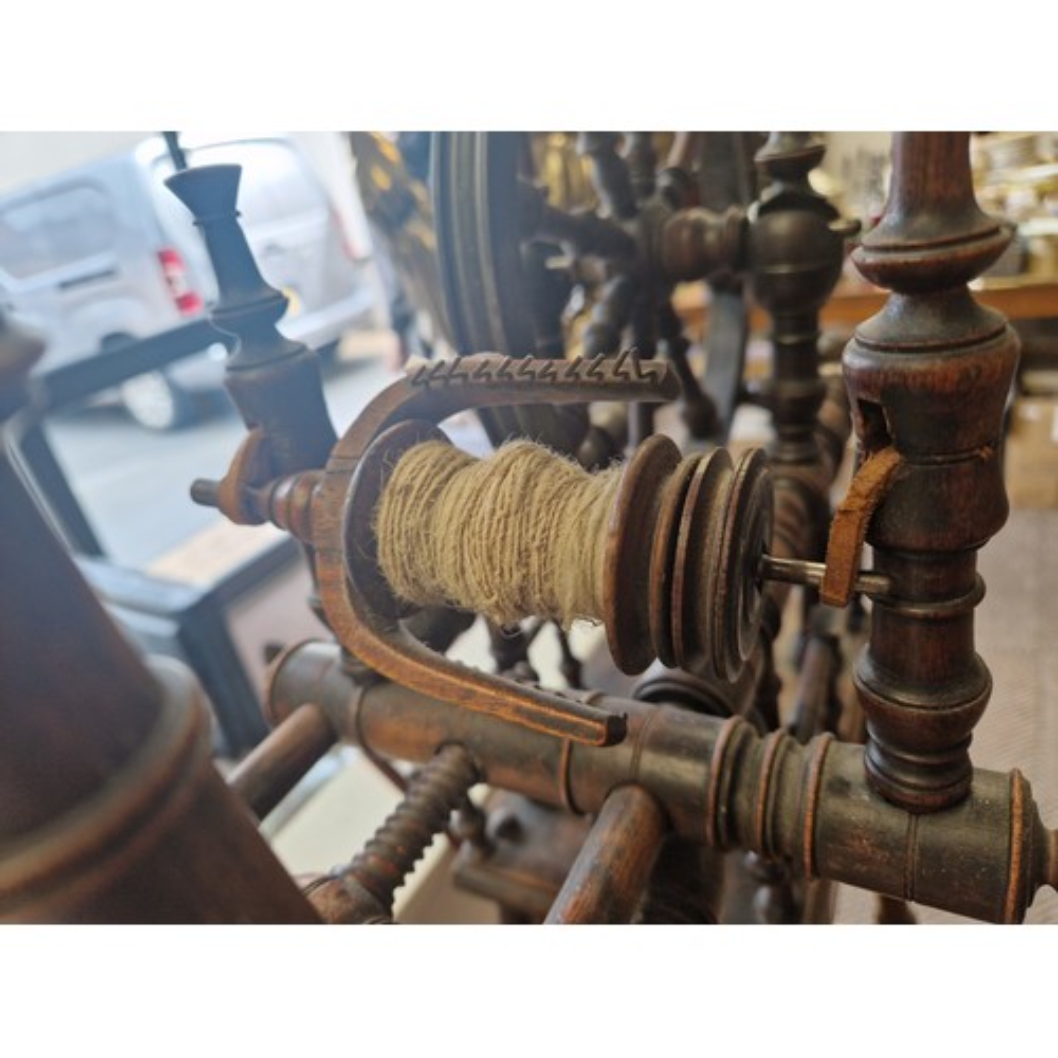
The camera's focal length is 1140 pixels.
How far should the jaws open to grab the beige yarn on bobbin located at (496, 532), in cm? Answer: Somewhere near 7.2 centimeters.
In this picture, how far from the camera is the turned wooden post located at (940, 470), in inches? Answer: Around 12.5 inches.
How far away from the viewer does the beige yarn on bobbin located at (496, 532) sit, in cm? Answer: Roughly 35.5 centimeters.
